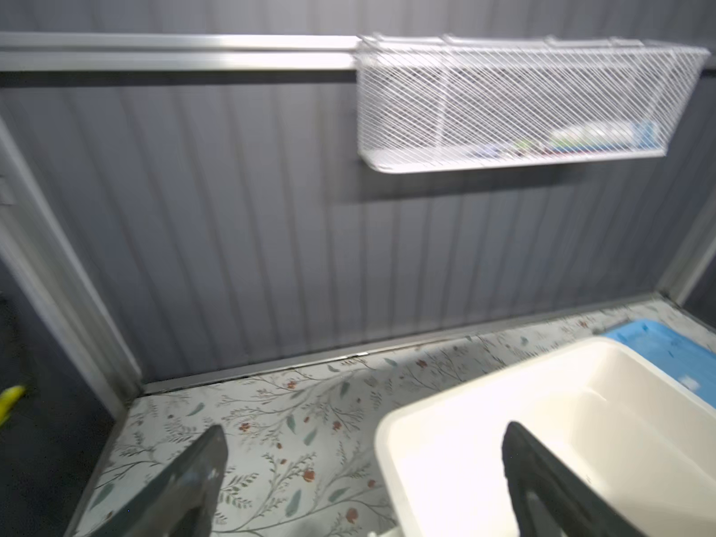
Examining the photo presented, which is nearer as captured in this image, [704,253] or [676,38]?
[676,38]

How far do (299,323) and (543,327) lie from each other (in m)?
0.502

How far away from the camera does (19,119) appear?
13.59 inches

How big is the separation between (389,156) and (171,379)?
0.554 metres

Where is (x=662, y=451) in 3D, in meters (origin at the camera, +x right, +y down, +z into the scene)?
(0.332, 0.186, 0.319)

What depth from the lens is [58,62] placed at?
1.029ft

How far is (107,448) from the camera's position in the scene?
1.569ft

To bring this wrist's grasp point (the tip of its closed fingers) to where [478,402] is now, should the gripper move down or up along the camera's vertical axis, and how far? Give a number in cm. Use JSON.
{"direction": "down", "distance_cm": 8.5}

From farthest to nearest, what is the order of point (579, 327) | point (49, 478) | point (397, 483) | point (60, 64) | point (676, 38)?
point (579, 327)
point (676, 38)
point (49, 478)
point (60, 64)
point (397, 483)

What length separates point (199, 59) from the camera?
0.333 meters

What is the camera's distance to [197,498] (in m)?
0.080

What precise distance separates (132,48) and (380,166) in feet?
0.937

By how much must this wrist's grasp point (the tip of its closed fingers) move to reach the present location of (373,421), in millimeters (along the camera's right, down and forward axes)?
(24, 173, 376)

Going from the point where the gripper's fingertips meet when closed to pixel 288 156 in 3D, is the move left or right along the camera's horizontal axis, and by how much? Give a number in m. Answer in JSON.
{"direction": "left", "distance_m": 0.097}

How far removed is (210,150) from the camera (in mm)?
398

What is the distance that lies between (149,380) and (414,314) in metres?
0.517

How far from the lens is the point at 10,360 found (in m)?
0.365

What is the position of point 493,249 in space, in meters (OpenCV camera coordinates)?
(0.260, -0.035, 0.572)

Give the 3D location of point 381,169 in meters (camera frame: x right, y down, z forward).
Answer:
(0.026, -0.100, 0.327)

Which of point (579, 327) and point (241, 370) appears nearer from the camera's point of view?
point (241, 370)

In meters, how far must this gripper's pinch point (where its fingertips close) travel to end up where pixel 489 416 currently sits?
0.310

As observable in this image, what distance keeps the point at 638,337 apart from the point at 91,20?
0.948m

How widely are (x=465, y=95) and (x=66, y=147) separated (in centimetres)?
46.5

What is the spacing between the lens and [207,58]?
33.4cm

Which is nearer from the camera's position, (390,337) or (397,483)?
(397,483)

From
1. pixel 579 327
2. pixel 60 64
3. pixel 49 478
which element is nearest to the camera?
pixel 60 64

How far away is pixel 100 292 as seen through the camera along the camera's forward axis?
464 mm
